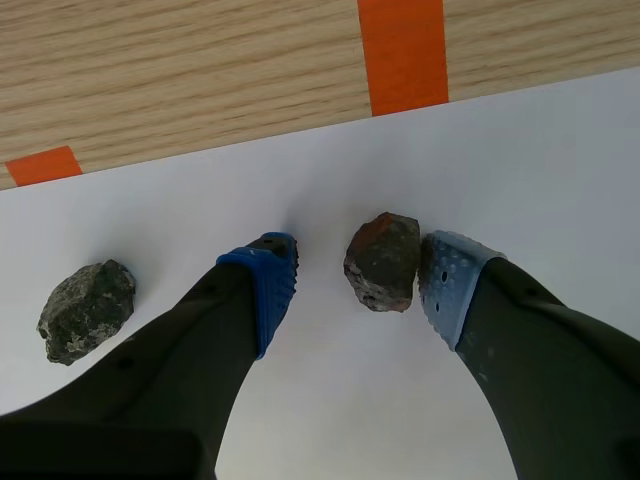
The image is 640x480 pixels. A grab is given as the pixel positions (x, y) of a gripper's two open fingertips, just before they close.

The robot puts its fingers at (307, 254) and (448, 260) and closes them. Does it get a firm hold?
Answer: Yes

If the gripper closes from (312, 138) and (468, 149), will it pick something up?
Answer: No

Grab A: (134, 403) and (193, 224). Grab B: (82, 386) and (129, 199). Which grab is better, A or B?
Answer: B

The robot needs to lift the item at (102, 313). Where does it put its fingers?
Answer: [[38, 247], [156, 341]]

